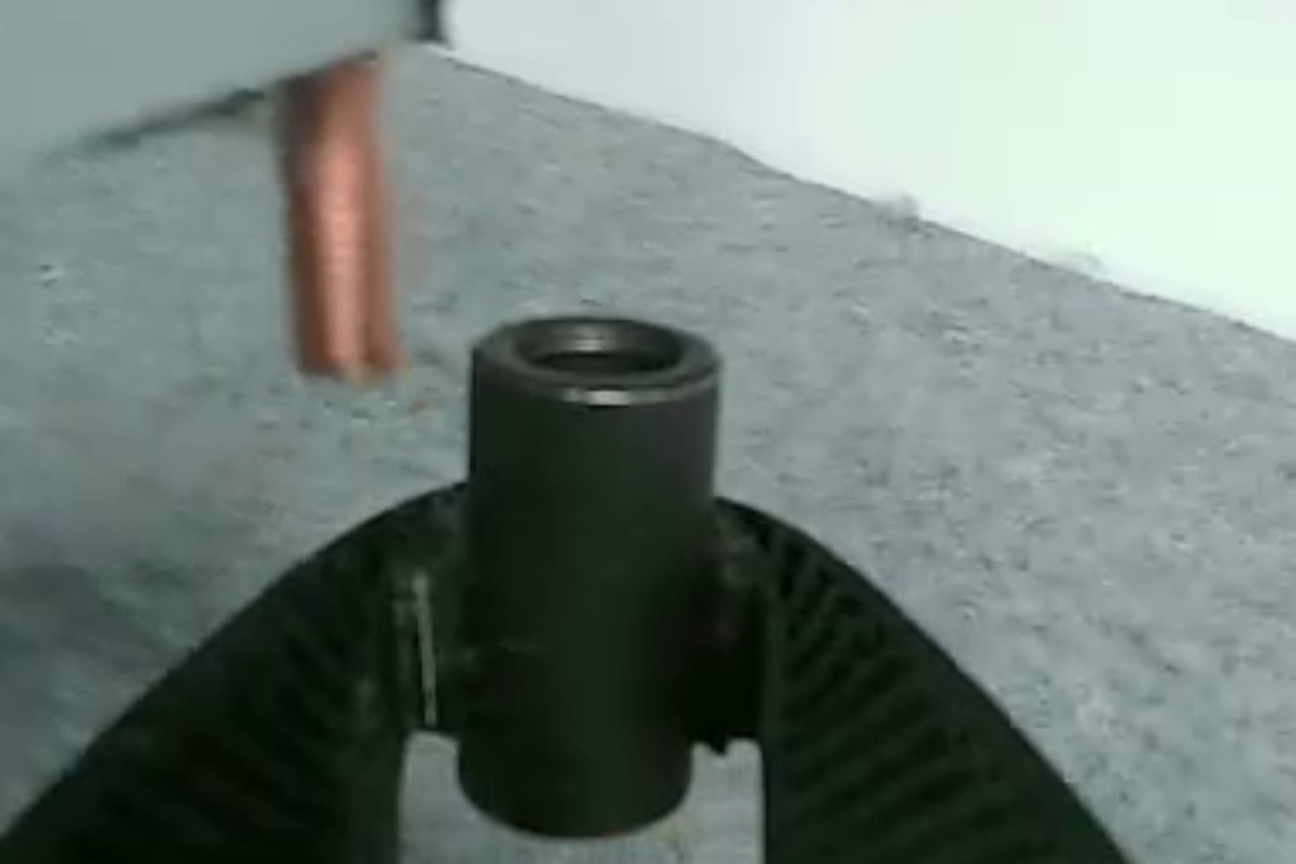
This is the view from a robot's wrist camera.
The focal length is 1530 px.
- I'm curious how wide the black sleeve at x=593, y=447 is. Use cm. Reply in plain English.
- The estimated width of the black sleeve at x=593, y=447 is 2.0 centimetres.
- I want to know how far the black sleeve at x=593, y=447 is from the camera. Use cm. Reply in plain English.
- From the viewpoint of this photo, the black sleeve at x=593, y=447 is 10.9 centimetres away.
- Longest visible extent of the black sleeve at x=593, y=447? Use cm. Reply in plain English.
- From one end to the other, the black sleeve at x=593, y=447 is roughly 4.0 centimetres.
